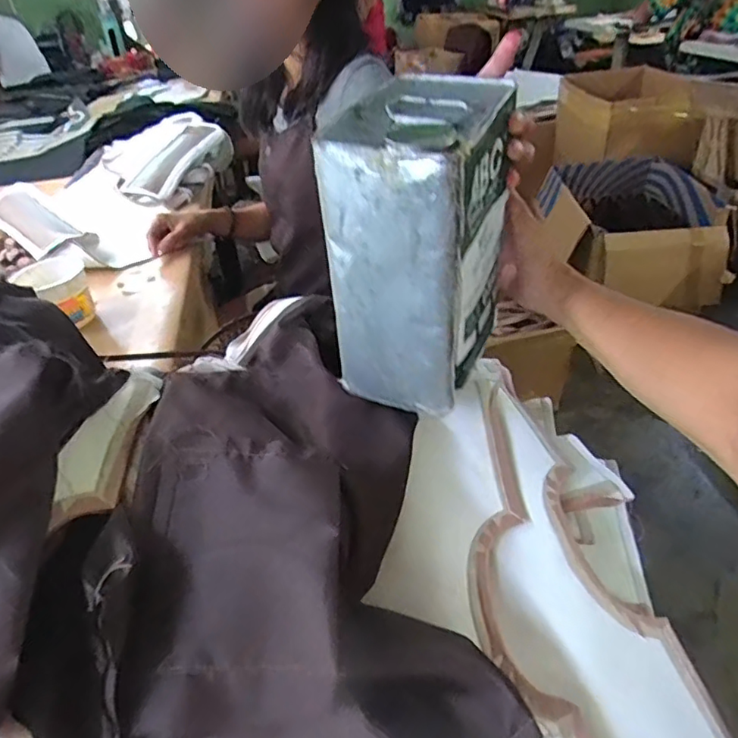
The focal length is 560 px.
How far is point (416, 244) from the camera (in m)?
0.403
